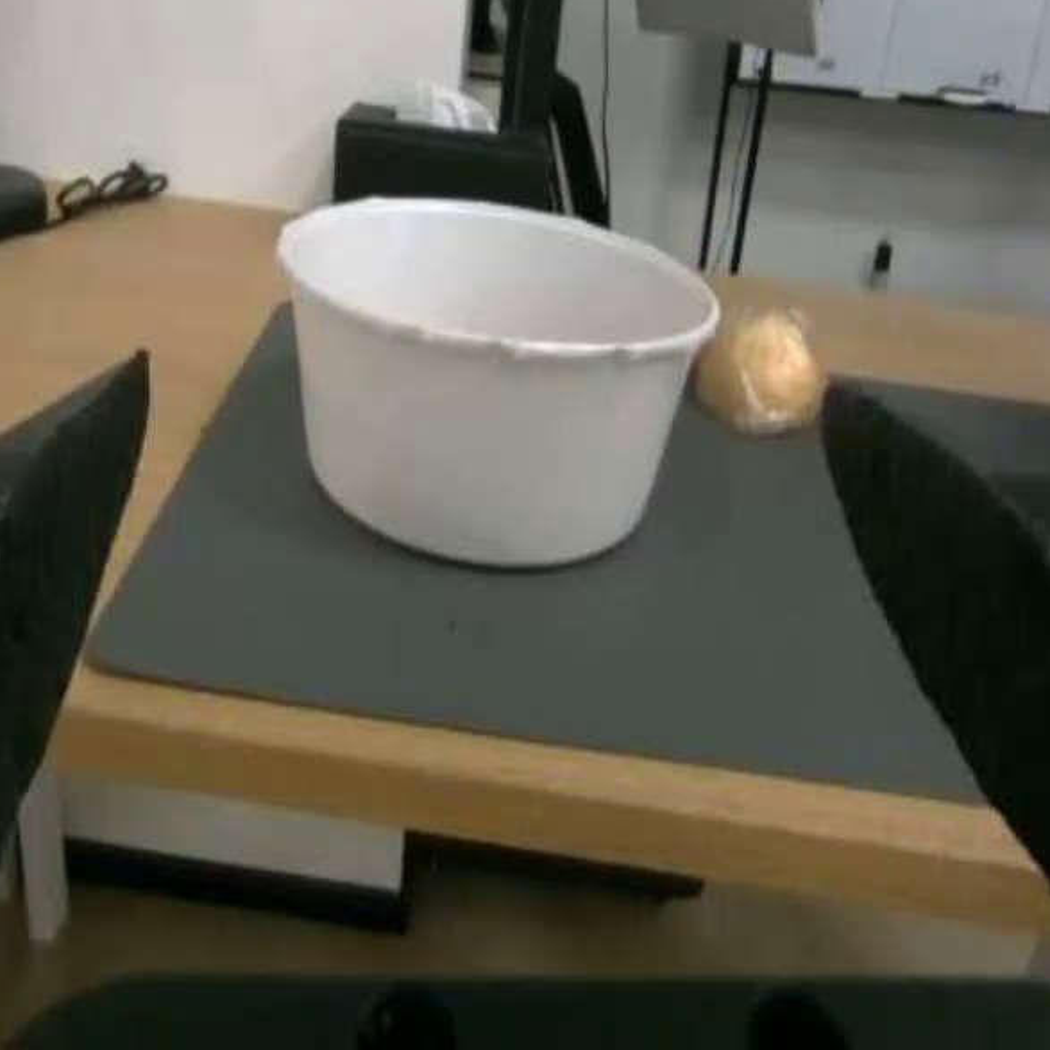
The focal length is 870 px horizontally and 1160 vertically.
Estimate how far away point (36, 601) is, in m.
0.093
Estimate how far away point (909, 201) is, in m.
3.083
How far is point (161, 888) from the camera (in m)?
1.221
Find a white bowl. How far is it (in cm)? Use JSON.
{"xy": [496, 355], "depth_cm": 35.7}
